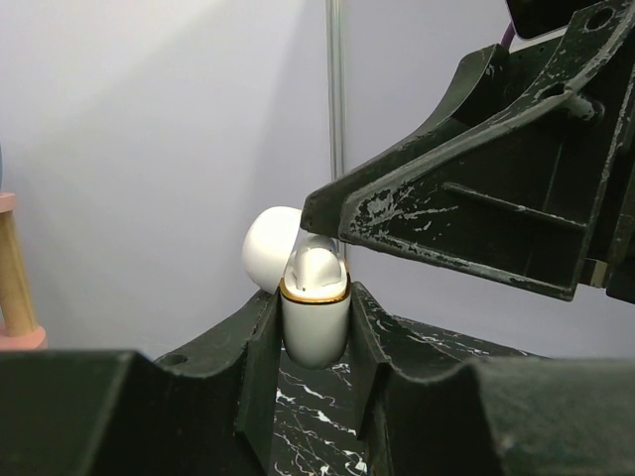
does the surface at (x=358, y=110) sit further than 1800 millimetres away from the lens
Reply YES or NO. NO
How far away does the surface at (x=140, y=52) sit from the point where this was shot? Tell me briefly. Roughly 642 millimetres.
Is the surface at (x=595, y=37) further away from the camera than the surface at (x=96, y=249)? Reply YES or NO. NO
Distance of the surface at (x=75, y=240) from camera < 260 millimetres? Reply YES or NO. NO
